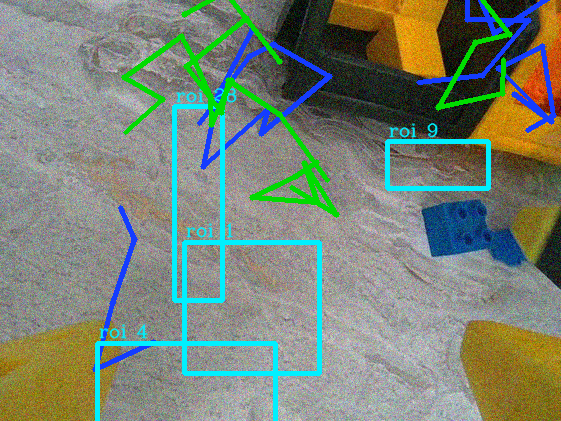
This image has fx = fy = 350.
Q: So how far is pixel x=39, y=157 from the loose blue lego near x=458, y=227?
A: 0.23 m.
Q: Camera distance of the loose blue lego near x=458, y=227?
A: 0.21 m.
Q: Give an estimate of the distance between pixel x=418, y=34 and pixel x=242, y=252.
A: 0.17 m.
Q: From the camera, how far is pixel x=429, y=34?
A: 0.21 m.
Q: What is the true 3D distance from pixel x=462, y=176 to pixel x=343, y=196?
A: 0.10 m.
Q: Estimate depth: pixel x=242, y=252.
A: 0.18 m.
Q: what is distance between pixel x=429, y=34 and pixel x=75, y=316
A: 0.25 m.
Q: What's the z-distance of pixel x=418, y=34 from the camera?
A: 0.21 m.
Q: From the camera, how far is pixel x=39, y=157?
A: 0.16 m.
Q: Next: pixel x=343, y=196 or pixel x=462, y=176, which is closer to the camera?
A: Pixel x=343, y=196.
